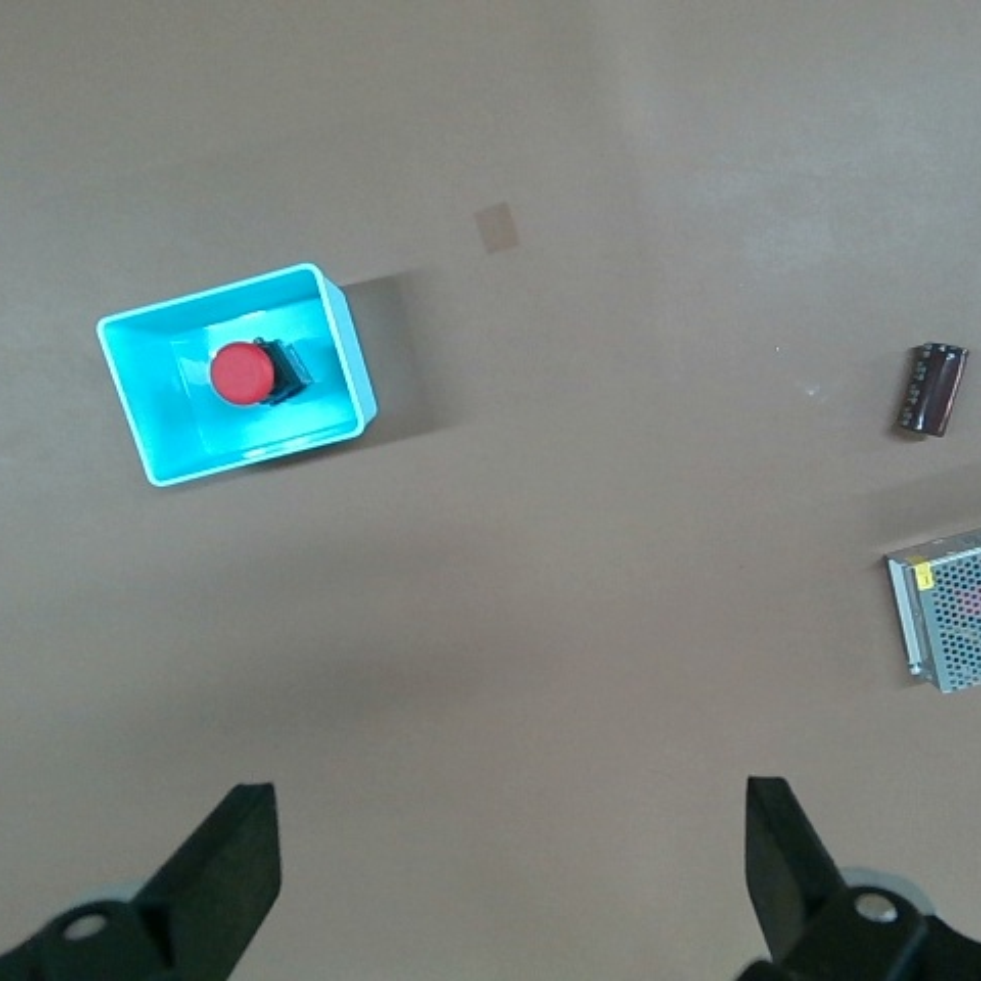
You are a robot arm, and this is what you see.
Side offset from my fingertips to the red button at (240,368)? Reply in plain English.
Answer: The TCP must translate sideways to align with the red button at (240,368), by 18.8 centimetres to the left.
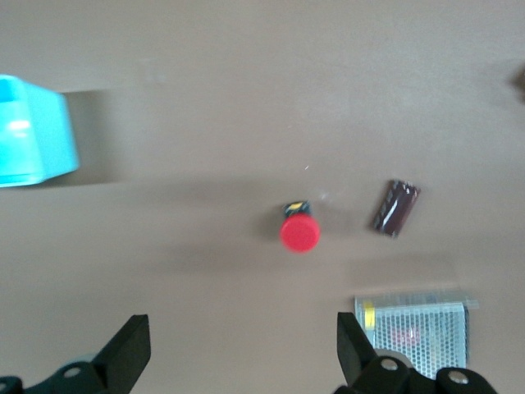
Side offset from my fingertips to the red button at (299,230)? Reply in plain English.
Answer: The TCP must translate sideways to align with the red button at (299,230), by 4.4 centimetres to the right.
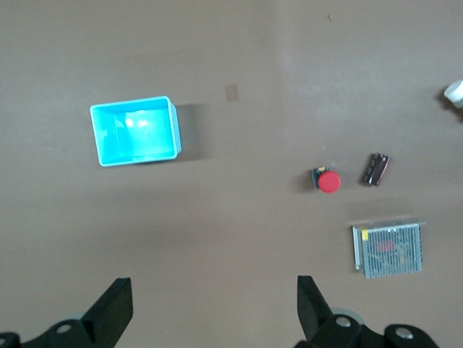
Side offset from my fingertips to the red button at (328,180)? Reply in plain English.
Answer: The TCP must translate sideways to align with the red button at (328,180), by 17.6 centimetres to the right.
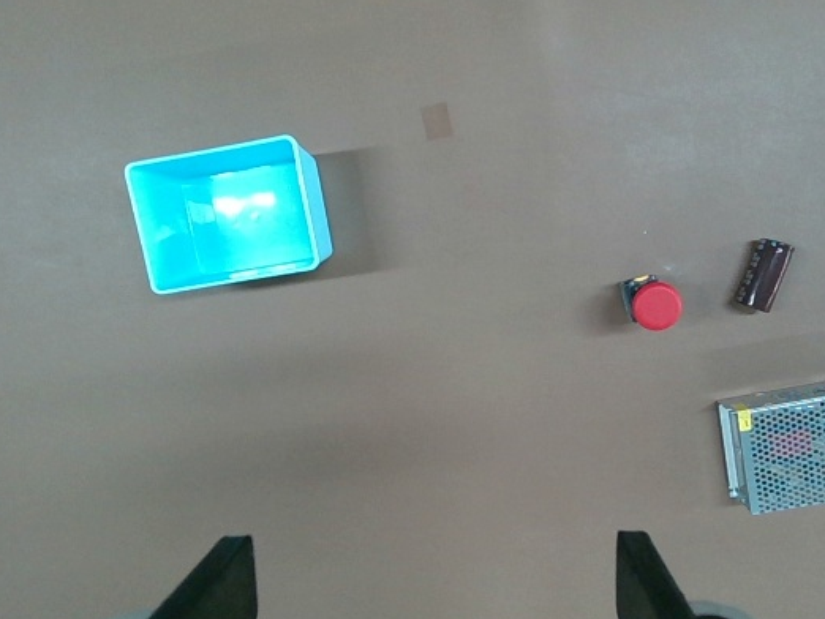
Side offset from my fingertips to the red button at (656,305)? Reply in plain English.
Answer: The TCP must translate sideways to align with the red button at (656,305), by 15.2 centimetres to the right.
